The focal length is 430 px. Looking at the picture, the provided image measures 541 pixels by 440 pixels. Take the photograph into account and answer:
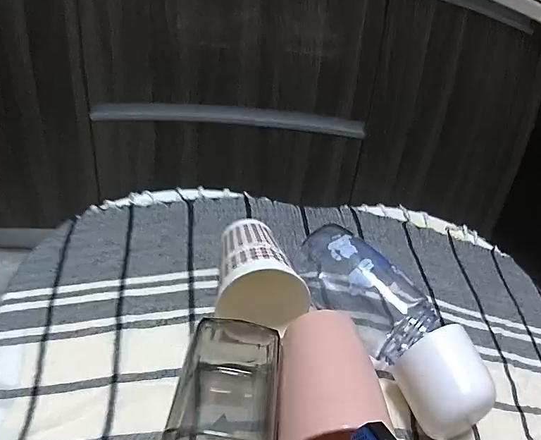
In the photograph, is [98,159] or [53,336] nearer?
[53,336]

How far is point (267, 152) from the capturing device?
0.949 metres

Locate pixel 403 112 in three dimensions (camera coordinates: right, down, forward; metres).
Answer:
(0.298, -0.241, 0.909)

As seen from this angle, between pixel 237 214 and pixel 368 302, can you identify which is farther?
pixel 237 214

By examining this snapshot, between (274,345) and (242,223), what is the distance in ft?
0.369

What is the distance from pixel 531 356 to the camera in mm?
375

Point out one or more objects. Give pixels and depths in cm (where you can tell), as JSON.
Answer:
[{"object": "patterned paper cup", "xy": [258, 276], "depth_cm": 31.3}, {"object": "pink cup", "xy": [325, 396], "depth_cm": 24.0}, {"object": "smoky clear square cup", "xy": [226, 396]}, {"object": "white cap", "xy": [444, 382], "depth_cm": 27.0}]

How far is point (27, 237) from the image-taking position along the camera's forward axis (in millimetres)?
1042

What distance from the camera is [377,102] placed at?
0.897 metres

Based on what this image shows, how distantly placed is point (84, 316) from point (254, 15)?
67.2 cm

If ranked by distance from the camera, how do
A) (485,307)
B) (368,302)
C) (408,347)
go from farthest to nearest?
(485,307), (368,302), (408,347)

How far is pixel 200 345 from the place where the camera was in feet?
1.081

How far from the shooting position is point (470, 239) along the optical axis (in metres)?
0.525

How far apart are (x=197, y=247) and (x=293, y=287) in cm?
14.4

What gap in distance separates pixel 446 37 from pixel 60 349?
2.938 feet

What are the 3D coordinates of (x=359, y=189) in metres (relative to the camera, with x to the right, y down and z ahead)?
(0.211, -0.076, 1.012)

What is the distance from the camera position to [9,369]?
276 mm

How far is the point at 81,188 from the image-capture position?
0.972 m
